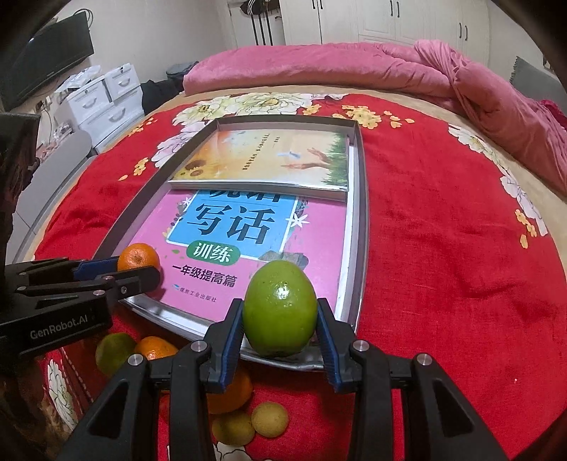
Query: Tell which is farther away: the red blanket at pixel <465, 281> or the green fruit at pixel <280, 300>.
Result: Probably the red blanket.
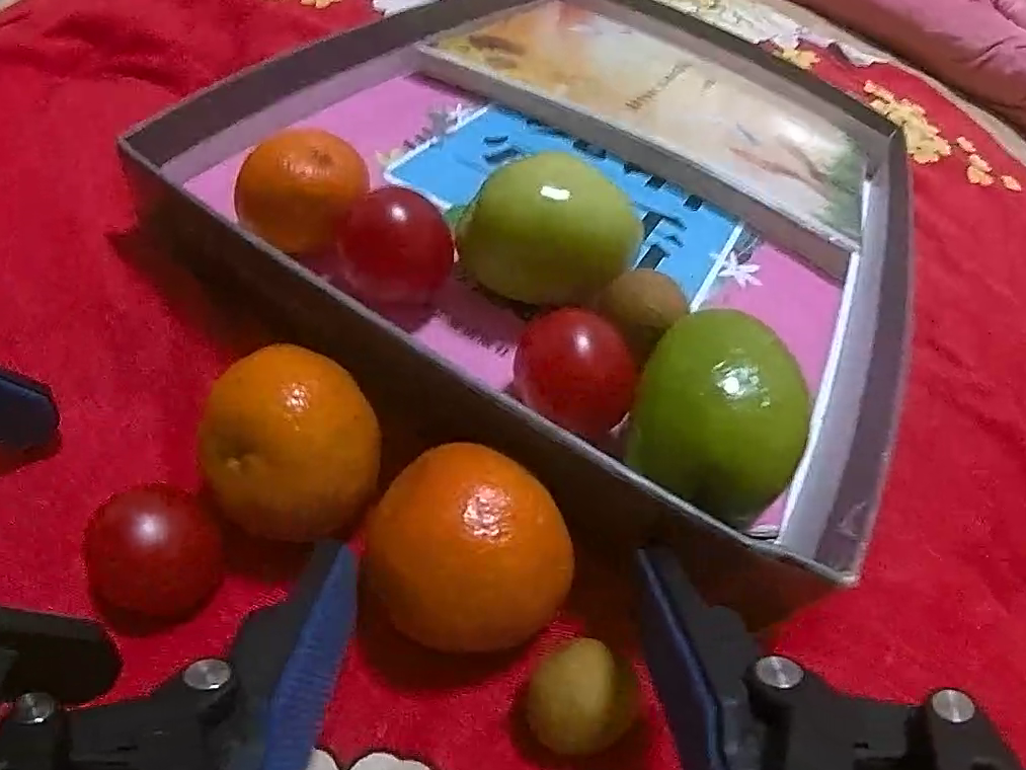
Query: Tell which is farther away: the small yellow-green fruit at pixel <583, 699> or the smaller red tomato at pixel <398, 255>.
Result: Probably the smaller red tomato.
